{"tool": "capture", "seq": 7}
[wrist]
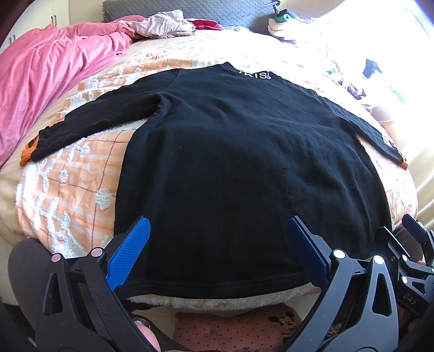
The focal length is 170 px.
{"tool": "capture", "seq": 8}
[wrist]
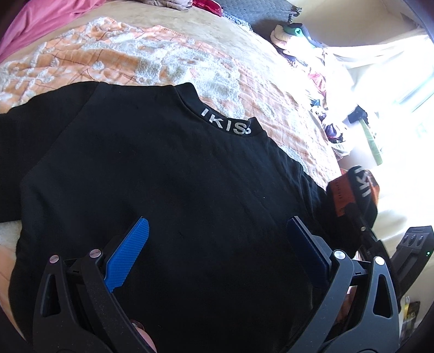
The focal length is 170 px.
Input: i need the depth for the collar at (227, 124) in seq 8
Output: about 237 millimetres
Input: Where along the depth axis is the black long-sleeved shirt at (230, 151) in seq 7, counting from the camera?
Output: about 196 millimetres
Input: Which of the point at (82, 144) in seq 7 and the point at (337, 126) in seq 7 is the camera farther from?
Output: the point at (337, 126) in seq 7
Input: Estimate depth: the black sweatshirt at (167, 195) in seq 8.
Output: about 145 millimetres
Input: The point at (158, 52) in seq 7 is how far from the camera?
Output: about 470 millimetres
